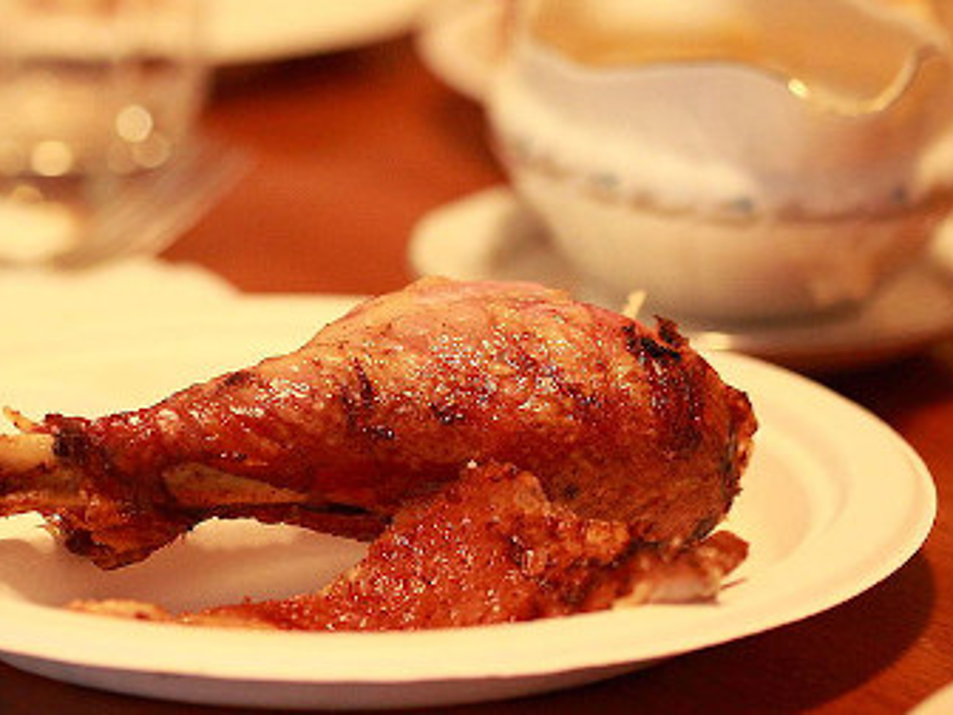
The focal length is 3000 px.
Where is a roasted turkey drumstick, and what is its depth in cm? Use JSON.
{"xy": [341, 432], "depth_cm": 60.6}
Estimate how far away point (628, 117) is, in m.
0.758
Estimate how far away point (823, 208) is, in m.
0.743
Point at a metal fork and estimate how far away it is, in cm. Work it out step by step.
Pixel: (157, 205)
Edges: (58, 265), (242, 151)
Span in pixels = sqrt((242 - 58)^2 + (265 - 151)^2) = 216 px
Physical span ≈ 6.5 cm
Distance from the camera = focal length * physical span / span in pixels = 3000 * 6.5 / 216 = 90.3 cm
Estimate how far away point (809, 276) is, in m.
0.754
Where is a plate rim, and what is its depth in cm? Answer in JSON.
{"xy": [338, 651], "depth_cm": 55.8}
